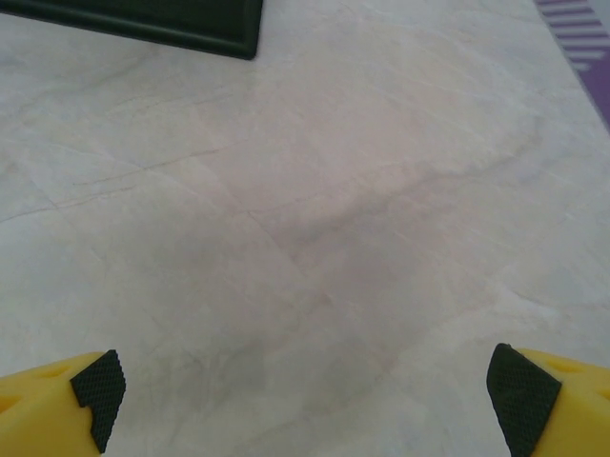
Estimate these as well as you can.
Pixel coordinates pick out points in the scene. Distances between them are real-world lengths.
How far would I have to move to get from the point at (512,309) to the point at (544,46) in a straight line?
18.4 cm

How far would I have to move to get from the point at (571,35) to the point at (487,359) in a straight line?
24.1 cm

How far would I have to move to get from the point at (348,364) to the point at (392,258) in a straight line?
5.1 cm

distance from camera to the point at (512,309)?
17.2 cm

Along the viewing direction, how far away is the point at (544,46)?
24.4 cm

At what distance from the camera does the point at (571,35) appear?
25.9 cm

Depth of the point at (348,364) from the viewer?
15.0 cm

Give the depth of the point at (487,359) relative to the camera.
16.1 cm

